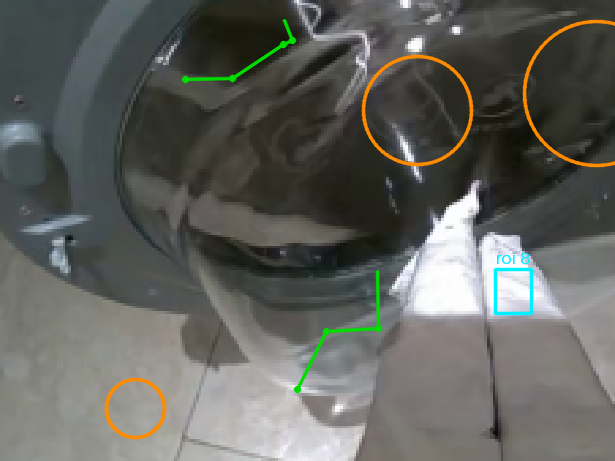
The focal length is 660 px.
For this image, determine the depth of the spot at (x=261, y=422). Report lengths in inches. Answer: 38.8
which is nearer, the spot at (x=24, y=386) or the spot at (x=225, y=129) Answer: spot at (x=225, y=129)
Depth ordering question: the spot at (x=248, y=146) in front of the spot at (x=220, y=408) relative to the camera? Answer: yes
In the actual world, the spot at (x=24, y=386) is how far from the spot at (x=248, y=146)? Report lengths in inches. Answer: 32.9
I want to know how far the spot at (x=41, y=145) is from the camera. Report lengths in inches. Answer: 13.5
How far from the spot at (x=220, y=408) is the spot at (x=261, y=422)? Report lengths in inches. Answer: 2.6
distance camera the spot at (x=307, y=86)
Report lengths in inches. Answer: 12.2
